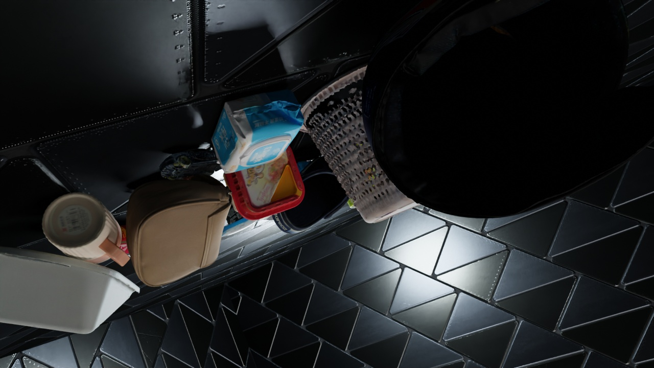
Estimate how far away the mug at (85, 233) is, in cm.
65.9
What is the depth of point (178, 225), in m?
0.68
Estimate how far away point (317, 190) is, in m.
0.85
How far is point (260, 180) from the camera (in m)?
0.72
